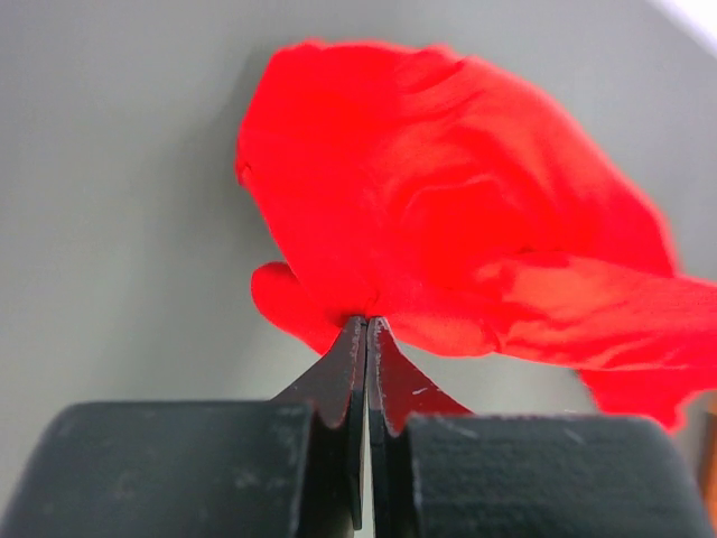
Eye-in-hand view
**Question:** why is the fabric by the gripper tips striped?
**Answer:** It isn't striped; it's plain red.

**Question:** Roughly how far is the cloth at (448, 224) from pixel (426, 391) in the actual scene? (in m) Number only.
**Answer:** 0.321

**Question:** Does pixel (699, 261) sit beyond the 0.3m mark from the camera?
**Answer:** Yes.

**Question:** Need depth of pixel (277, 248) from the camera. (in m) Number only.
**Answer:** 0.359

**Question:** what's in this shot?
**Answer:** A wrist-camera view of a dark two-fingered gripper with its tips at the edge of a crumpled bright red cloth on a plain grey surface.

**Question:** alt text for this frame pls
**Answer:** Gripper at a crumpled red cloth

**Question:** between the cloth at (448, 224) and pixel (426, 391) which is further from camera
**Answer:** cloth at (448, 224)

